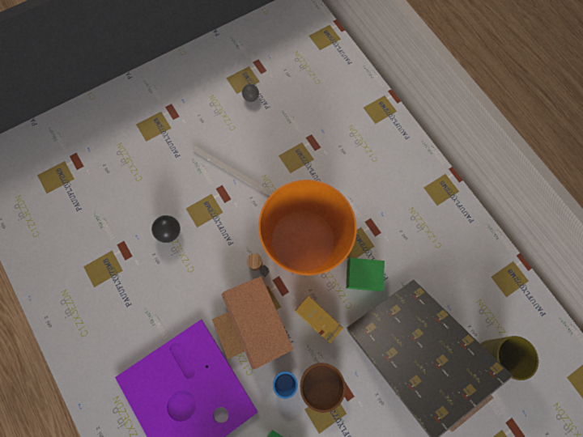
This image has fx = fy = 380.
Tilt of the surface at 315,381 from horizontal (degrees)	0
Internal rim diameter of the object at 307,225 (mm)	171
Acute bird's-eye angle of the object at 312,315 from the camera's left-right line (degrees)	42
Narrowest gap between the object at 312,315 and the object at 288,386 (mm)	89
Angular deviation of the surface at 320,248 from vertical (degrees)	90
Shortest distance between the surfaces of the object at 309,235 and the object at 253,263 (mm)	22
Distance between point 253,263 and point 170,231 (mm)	177
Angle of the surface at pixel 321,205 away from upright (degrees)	10
